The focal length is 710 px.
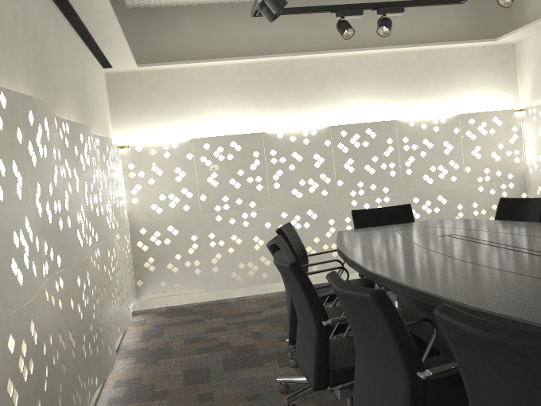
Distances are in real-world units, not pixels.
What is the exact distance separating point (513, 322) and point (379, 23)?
3281 millimetres

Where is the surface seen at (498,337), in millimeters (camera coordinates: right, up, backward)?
(400, -235, -1217)

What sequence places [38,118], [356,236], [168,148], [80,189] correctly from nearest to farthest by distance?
1. [38,118]
2. [80,189]
3. [356,236]
4. [168,148]

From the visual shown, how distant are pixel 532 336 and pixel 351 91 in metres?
5.27

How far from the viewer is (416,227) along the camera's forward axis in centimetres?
407

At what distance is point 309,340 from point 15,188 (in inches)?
42.5

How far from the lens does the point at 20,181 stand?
8.34ft

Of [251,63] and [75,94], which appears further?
[251,63]

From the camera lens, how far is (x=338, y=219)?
616cm

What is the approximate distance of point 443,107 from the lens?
6385 mm

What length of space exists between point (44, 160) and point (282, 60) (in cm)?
381

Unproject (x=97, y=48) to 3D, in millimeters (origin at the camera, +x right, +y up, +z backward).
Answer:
(-1175, 1055, -4884)

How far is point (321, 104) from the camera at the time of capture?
6251 millimetres

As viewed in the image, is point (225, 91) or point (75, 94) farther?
point (225, 91)

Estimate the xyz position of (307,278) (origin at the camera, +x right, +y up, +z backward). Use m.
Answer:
(0.13, -0.25, -2.37)

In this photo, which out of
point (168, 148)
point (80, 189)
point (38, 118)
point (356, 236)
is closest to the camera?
point (38, 118)

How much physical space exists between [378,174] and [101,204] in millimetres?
2773

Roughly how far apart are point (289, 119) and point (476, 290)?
14.2 feet

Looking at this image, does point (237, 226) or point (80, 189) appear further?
point (237, 226)

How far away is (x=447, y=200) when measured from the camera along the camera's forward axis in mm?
6254

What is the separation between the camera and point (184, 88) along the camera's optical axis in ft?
20.0

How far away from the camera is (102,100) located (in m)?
5.53

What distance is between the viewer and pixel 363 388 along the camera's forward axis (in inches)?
77.6
